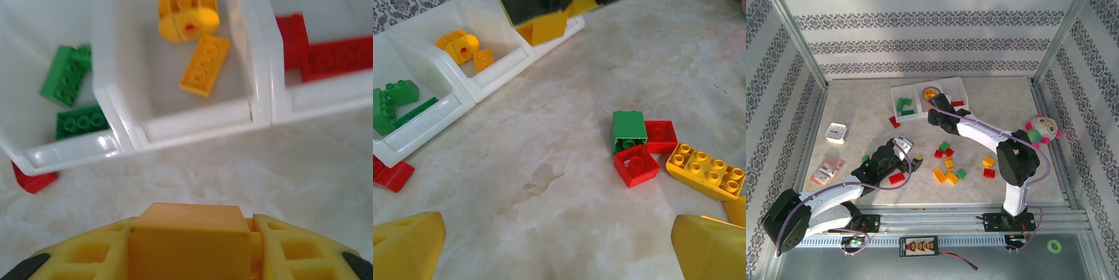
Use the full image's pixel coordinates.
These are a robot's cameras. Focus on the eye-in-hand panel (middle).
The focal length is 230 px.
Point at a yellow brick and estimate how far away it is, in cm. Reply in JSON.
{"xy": [705, 169], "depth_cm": 21.6}
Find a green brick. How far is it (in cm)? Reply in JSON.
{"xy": [628, 130], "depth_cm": 23.7}
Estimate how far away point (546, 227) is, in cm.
21.5
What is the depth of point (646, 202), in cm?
22.1
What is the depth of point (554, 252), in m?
0.201
